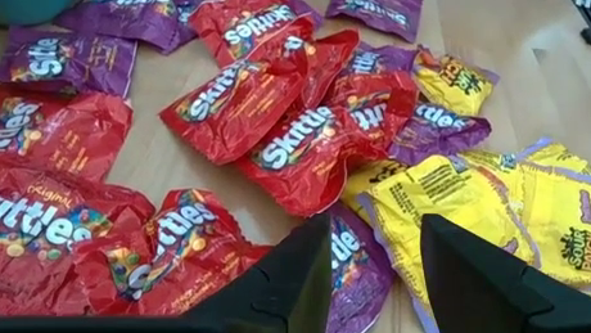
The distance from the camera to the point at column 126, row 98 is 0.262 m.
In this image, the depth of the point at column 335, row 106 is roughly 0.247 m.
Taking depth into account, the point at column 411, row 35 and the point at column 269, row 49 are 0.147 m apart.
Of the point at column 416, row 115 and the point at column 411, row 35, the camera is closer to the point at column 416, row 115.
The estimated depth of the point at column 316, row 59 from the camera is 0.256 m.
